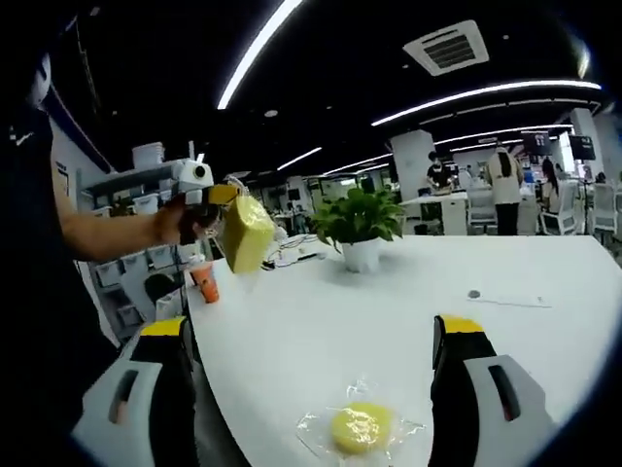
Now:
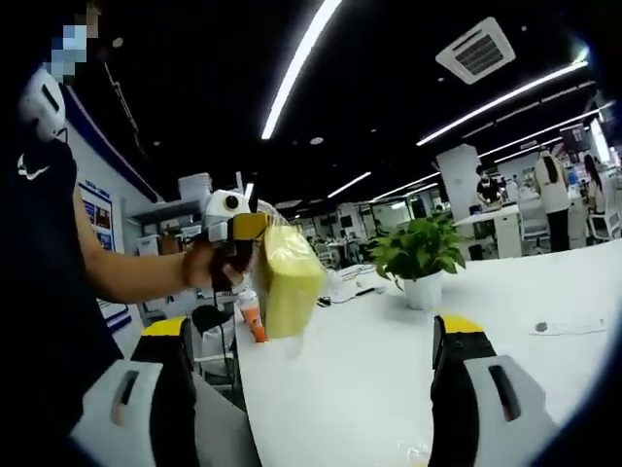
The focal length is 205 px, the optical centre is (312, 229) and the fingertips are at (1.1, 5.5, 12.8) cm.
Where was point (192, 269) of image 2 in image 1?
[165, 226]
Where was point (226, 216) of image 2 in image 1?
[198, 184]
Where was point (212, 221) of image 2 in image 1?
[187, 187]
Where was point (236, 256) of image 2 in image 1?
[206, 216]
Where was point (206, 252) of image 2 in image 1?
[178, 213]
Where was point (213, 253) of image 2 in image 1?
[182, 214]
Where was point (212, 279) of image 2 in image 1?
[180, 235]
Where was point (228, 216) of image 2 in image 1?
[200, 184]
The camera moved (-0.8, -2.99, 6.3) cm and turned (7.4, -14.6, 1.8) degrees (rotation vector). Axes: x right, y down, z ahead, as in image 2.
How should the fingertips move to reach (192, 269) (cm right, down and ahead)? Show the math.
Same point in image 1: (165, 226)
Lens distortion: too large to triangulate
Depth ≈ 27.4 cm
Right of the camera ≈ -18.4 cm
Down from the camera ≈ 6.0 cm
Offset = (right, down, depth) − fingertips = (-18.4, 6.0, 27.4) − (1.1, 5.5, 12.8) = (-19.5, 0.5, 14.6) cm
Between the fingers? no
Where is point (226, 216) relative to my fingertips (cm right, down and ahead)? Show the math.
Same point in image 1: (198, 184)
Lens distortion: too large to triangulate
Depth ≈ 29.0 cm
Right of the camera ≈ -12.9 cm
Down from the camera ≈ -2.0 cm
Offset = (right, down, depth) − fingertips = (-12.9, -2.0, 29.0) − (1.1, 5.5, 12.8) = (-14.0, -7.5, 16.2) cm
Between the fingers? no
